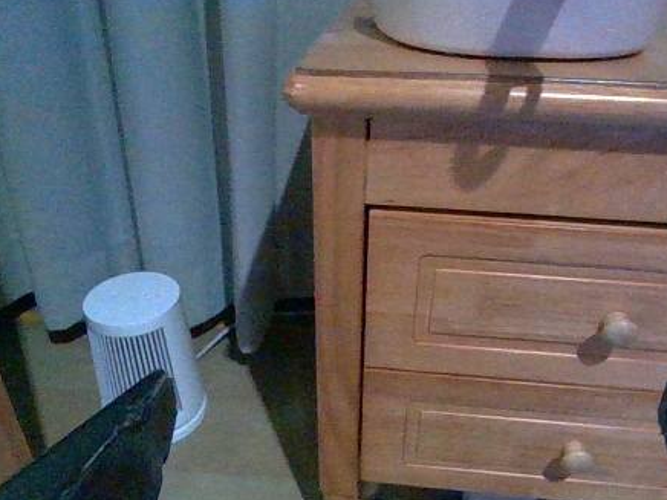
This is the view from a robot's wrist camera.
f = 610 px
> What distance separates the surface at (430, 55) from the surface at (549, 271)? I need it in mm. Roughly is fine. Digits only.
167
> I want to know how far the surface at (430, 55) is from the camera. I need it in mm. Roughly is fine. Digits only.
403
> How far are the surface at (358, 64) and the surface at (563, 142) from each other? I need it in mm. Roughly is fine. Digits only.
134
